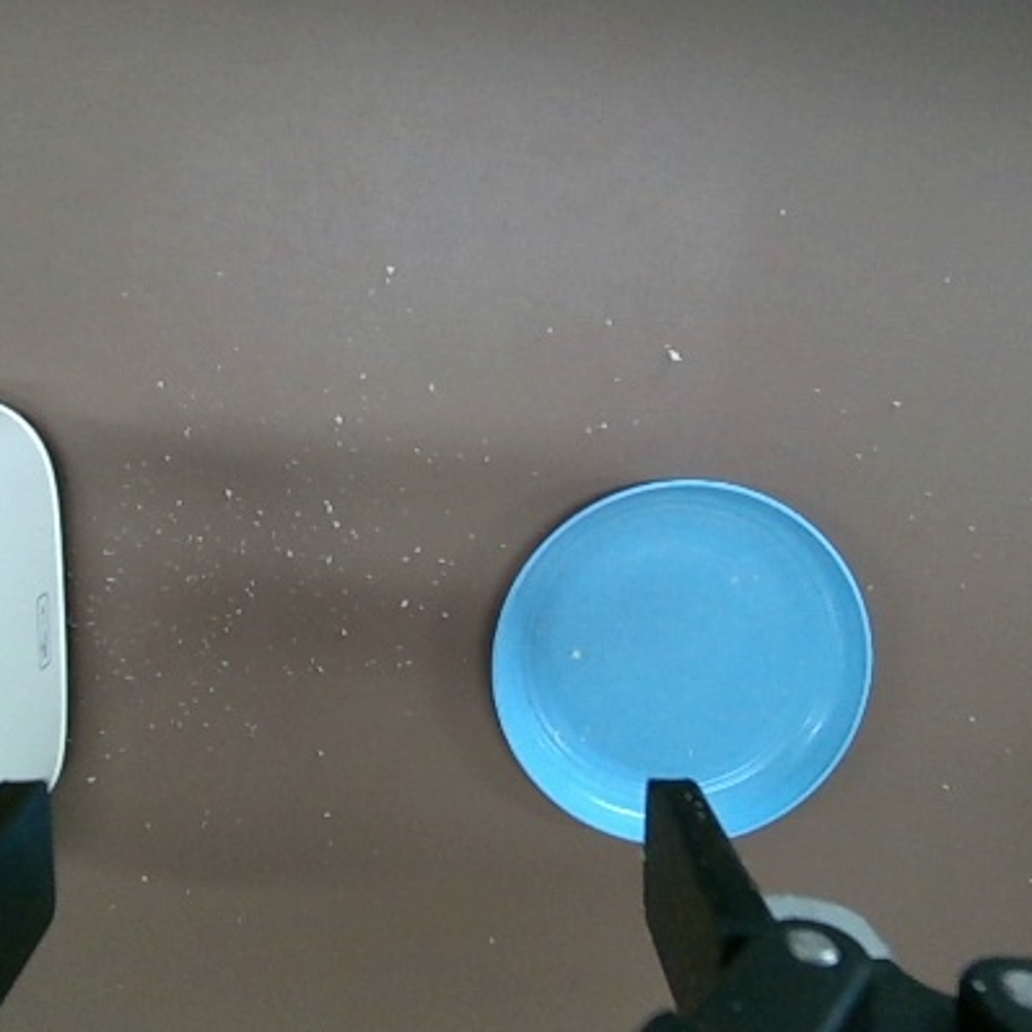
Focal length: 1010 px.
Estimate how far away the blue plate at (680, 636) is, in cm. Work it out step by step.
Actual span ≈ 19.8 cm
Edges: (492, 667), (871, 649)
Span in the image = √((871 - 492)² + (667 - 649)²) = 379 px
Distance from the camera = focal length · actual span / span in the image = 1010 · 19.8 / 379 = 52.8 cm
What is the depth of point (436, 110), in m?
0.512
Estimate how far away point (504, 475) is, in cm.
53.4
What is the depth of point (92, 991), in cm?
56.4
